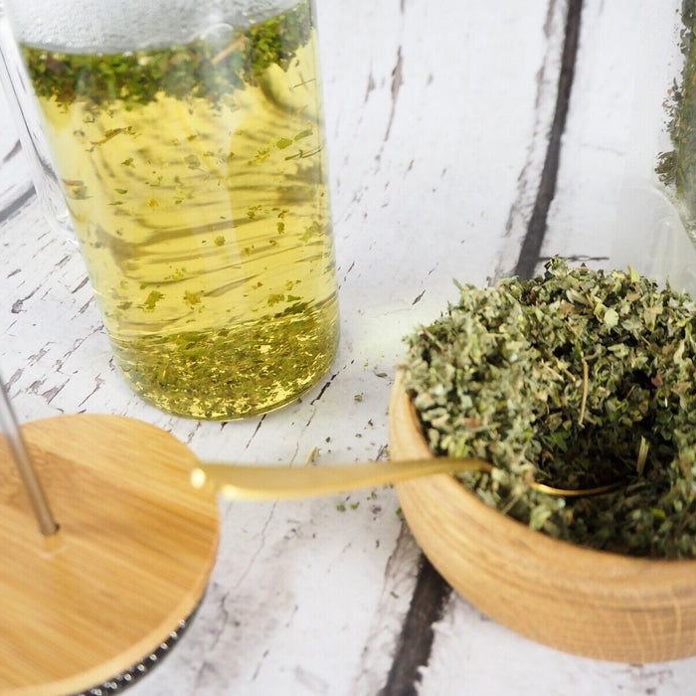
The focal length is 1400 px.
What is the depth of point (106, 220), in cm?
47.3
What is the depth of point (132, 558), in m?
0.424
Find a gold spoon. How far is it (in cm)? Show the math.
Location: (340, 478)
Edge pixels: (191, 478), (623, 481)
Span in the image = √((623 - 191)² + (481 - 478)²) = 432 px
Real span ≈ 12.0 cm
Distance from the camera = focal length · real span / span in the image = 1400 · 12.0 / 432 = 38.9 cm
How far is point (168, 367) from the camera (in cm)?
50.7
